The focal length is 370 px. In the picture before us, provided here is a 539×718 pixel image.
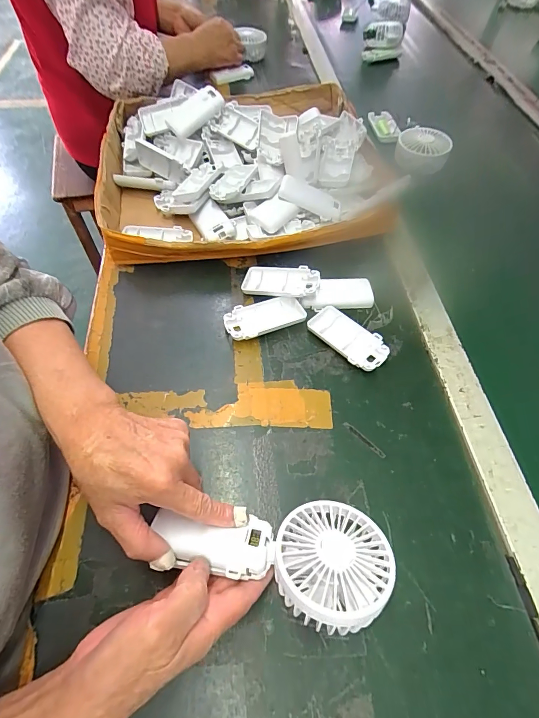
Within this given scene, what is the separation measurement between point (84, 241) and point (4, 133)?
134.3 cm

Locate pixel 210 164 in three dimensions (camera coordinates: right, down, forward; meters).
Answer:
(-0.087, -0.291, 0.549)

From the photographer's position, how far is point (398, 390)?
16.06 inches

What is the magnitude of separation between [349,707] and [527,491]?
235 millimetres

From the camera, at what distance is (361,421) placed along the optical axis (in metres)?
0.389

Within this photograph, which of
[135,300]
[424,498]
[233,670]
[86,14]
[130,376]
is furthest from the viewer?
[86,14]

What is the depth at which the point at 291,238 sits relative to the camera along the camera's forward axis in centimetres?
47.2

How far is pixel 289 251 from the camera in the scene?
0.508 m

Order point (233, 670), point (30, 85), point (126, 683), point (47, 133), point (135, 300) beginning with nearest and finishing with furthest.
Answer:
point (126, 683) < point (233, 670) < point (135, 300) < point (47, 133) < point (30, 85)

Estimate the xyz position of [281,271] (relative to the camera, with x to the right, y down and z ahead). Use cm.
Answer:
(1.5, -11.3, 47.9)

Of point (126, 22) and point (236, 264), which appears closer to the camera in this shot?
point (236, 264)

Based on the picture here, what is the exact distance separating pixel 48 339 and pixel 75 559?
188 mm

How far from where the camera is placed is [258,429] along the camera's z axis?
381 mm

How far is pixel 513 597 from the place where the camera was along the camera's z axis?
1.007ft

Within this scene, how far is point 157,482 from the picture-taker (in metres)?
0.251

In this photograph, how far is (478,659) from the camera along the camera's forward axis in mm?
285

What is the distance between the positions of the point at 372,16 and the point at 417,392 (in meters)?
1.157

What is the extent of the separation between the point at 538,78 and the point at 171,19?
3.462 ft

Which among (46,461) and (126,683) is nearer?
(126,683)

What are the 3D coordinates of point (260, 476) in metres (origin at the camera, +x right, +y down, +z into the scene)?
(-0.009, 0.113, 0.356)

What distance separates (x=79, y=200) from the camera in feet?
3.033

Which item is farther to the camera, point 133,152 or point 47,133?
point 47,133

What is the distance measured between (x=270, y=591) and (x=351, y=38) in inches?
53.75
